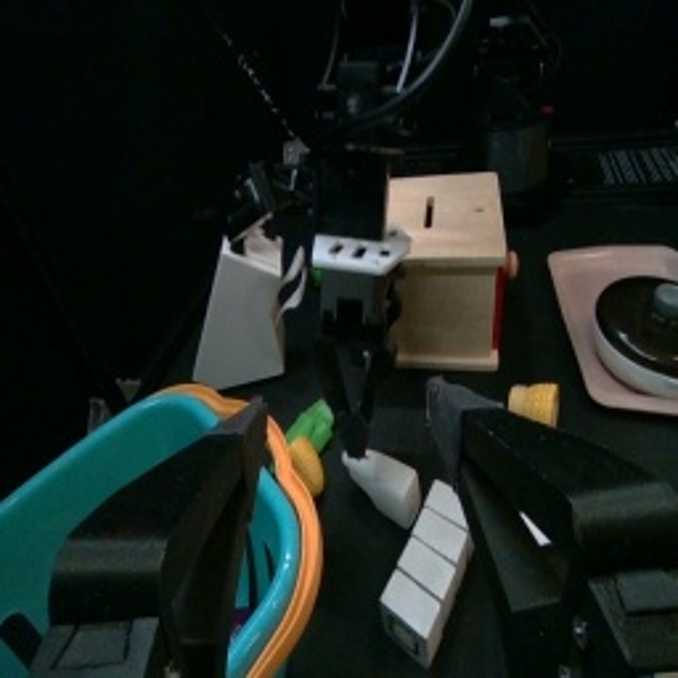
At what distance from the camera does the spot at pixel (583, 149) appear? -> approximately 73 centimetres
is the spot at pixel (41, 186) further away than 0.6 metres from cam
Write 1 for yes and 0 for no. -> 0
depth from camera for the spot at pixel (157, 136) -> approximately 55 centimetres
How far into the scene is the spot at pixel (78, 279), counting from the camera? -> approximately 44 centimetres
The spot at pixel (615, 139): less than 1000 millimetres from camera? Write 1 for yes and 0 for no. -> 1
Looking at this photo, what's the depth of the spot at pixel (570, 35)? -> approximately 71 centimetres
